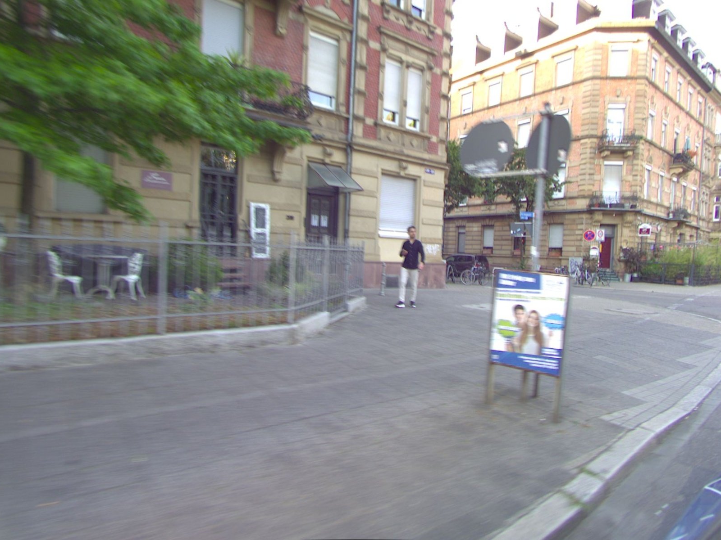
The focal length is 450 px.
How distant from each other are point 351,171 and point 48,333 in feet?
32.4

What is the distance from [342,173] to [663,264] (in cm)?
2420

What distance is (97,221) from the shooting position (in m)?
9.63

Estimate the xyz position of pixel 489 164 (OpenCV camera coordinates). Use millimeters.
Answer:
(1317, -1042, 4580)

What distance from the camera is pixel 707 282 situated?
90.7ft

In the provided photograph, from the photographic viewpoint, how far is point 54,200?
9319 millimetres

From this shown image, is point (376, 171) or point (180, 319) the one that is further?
point (376, 171)

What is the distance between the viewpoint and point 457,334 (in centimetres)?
717

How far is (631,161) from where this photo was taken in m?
28.2

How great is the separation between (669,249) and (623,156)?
20.3 feet

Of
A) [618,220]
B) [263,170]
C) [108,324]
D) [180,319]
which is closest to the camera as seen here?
[108,324]

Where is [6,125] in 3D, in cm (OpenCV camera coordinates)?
(-356, -140, 447)

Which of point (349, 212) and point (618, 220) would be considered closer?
point (349, 212)

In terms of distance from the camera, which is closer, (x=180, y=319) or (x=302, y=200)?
(x=180, y=319)

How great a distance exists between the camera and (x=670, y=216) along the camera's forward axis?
3190 cm

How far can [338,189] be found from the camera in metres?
13.5

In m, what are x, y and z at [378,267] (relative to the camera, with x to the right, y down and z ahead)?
(0.56, -0.06, 13.99)

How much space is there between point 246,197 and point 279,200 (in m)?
0.93

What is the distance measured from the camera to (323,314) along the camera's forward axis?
7049 mm

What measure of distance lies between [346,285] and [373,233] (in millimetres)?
5603

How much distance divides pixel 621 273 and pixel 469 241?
11390 millimetres

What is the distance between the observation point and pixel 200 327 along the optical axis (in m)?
5.31

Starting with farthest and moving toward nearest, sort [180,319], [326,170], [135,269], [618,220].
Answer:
[618,220]
[326,170]
[135,269]
[180,319]
